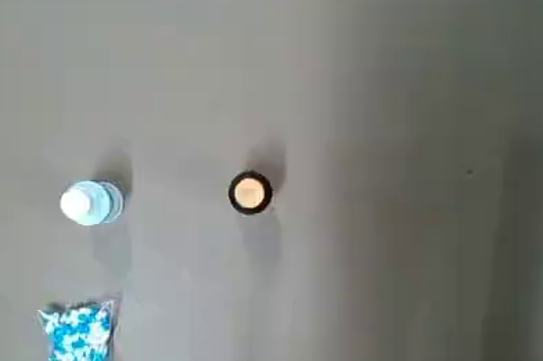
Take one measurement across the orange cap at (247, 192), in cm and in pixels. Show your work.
Physical size ~ 4.3 cm
Edge pixels: (229, 192), (272, 192)
Size in pixels = 272 - 229 = 43 px
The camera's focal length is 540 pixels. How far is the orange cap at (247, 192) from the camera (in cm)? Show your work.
Depth = focal length * physical size / size in pixels = 540 * 4.3 / 43 = 54.0 cm
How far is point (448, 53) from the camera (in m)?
0.603
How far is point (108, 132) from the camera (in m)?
0.608
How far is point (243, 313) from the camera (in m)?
0.632
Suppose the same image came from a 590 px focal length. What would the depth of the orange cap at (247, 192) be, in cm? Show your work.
Depth = focal length * physical size / size in pixels = 590 * 4.3 / 43 = 59.0 cm
